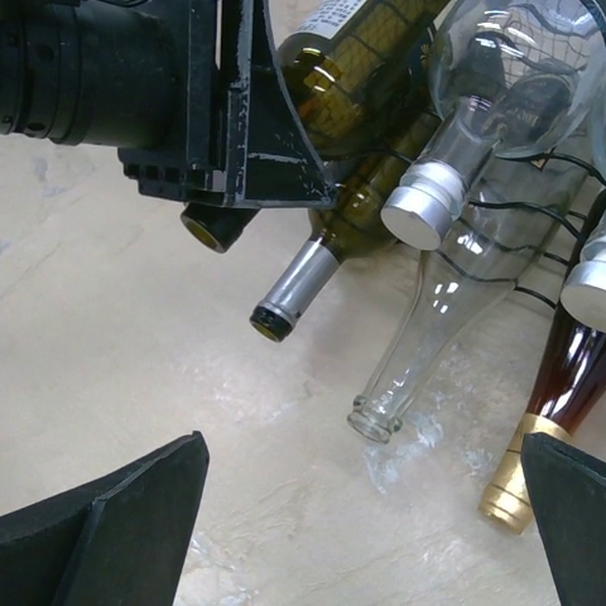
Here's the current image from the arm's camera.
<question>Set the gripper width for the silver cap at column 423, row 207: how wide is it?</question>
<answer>30 millimetres</answer>
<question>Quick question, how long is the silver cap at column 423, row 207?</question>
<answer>42 millimetres</answer>
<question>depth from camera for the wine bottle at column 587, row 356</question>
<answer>316 millimetres</answer>
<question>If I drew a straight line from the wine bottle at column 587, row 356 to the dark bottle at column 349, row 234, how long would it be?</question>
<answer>173 millimetres</answer>
